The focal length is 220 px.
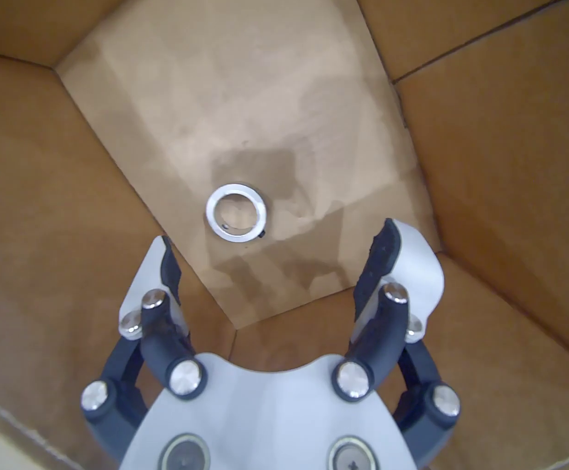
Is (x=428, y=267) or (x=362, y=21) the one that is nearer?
(x=428, y=267)

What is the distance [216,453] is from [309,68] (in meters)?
0.197

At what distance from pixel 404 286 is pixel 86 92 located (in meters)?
0.251

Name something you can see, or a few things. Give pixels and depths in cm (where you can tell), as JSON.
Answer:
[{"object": "box floor", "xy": [247, 107], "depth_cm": 15.8}, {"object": "silver metal ring", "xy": [237, 212]}]

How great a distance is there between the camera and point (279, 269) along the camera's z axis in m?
0.209

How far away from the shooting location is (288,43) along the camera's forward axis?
0.142m

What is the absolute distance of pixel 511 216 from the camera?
0.108m

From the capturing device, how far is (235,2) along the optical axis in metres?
0.132

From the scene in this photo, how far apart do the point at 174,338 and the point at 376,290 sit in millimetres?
72

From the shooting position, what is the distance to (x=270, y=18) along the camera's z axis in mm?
136

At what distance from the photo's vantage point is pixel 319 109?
0.518 ft

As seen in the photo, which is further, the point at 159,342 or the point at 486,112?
the point at 486,112

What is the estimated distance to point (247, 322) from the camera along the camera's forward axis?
0.768 ft

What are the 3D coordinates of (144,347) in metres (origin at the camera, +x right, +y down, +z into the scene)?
(-0.045, 0.036, 0.067)

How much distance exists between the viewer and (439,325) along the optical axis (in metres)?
0.149

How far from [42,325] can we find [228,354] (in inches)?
5.80

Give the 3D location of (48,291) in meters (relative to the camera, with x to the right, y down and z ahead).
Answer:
(-0.121, 0.029, 0.101)

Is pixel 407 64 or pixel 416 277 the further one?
pixel 407 64
